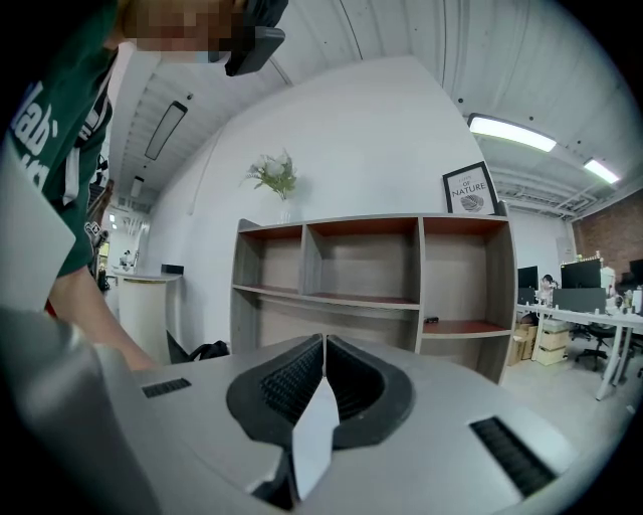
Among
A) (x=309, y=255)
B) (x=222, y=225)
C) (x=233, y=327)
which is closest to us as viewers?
(x=309, y=255)

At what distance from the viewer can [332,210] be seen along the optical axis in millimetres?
582

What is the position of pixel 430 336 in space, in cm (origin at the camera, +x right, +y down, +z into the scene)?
(24.7, 17.9, 27.9)

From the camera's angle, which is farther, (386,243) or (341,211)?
(341,211)

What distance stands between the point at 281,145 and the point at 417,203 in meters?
0.817

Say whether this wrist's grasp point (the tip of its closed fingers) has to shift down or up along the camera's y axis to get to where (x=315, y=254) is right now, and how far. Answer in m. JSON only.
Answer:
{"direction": "up", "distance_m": 0.061}

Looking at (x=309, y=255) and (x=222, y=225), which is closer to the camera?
(x=309, y=255)

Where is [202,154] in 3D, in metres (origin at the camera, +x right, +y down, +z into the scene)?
(-1.530, -1.327, 1.439)

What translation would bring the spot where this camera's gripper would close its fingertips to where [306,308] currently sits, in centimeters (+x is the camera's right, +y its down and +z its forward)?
(-4.8, 13.9, 45.2)

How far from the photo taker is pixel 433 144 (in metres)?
0.455

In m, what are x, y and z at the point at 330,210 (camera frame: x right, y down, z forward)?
(0.034, -0.185, 0.586)

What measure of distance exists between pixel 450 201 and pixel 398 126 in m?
0.438

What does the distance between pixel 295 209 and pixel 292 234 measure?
14.5 cm

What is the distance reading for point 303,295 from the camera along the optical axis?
43.0cm

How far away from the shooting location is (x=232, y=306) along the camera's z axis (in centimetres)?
55.4

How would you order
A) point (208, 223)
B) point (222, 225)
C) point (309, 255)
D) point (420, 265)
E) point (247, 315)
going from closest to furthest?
point (420, 265), point (309, 255), point (247, 315), point (222, 225), point (208, 223)

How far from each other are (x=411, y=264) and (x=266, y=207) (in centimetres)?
69.0

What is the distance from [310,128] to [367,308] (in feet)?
3.145

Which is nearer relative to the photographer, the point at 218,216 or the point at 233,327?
the point at 233,327

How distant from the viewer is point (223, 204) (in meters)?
0.921

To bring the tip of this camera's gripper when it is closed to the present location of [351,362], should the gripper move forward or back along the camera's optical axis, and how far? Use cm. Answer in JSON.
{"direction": "back", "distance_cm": 3.1}

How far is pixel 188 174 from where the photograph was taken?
1.531m

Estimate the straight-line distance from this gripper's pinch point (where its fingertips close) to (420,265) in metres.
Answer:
0.323

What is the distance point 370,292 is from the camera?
0.477 m

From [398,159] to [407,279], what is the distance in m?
0.463

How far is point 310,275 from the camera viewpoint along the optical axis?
0.479 m

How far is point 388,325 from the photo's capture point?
43.4cm
